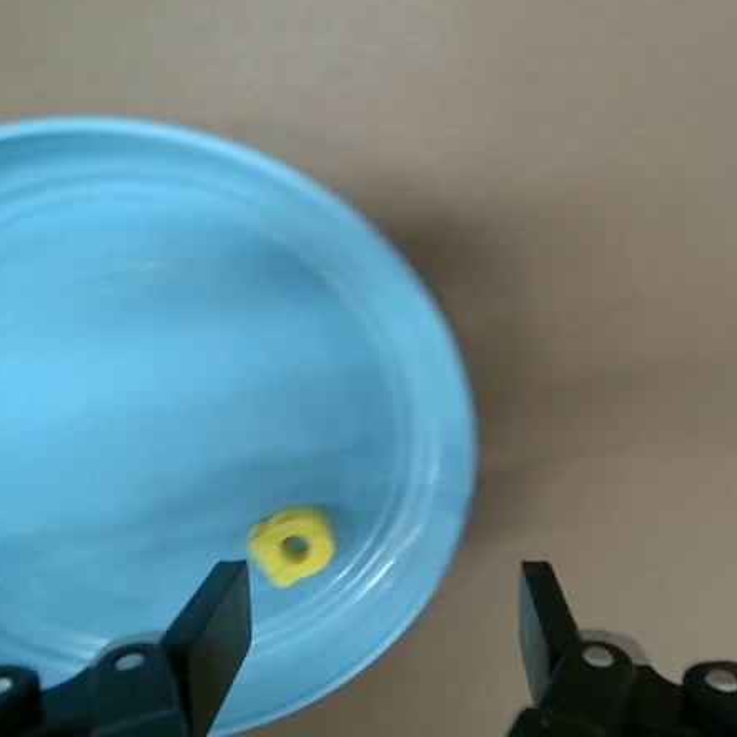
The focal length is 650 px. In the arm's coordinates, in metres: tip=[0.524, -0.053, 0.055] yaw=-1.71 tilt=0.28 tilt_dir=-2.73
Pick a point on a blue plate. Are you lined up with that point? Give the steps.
Blue plate: pixel (138, 356)
Where the gripper would land: (368, 481)
Offset right in the picture ≈ -0.066 m
Offset up in the picture ≈ 0.048 m
Picture right, in the arm's axes = (cos(yaw), sin(yaw)) = (cos(-1.71), sin(-1.71)) = (-0.139, -0.990)
Picture up, in the arm's axes = (-sin(yaw), cos(yaw)) = (0.990, -0.139)
Move = offset right × picture right + offset up × picture up = -0.066 × (-0.139, -0.990) + 0.048 × (0.990, -0.139) = (0.057, 0.059) m
New position = tip + move = (0.524, -0.053) + (0.057, 0.059) = (0.581, 0.006) m
Length of the move = √(0.057² + 0.059²) = 0.082 m
Lined up (within 0.02 m)? 0.082 ≥ 0.02, so no
